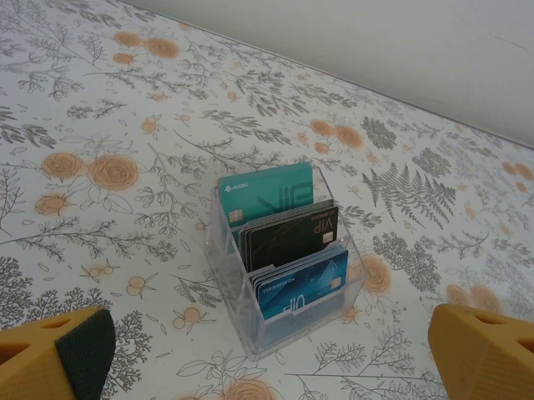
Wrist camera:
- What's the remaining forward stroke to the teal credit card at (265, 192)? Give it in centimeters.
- about 16.5 centimeters
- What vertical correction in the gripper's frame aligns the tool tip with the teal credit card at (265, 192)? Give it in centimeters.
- down 3.2 centimeters
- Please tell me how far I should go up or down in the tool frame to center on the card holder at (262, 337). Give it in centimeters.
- down 11.1 centimeters
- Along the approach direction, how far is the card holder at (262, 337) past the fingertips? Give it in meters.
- about 0.095 meters
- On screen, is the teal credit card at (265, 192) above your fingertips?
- yes
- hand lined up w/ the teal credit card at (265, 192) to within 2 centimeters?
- no
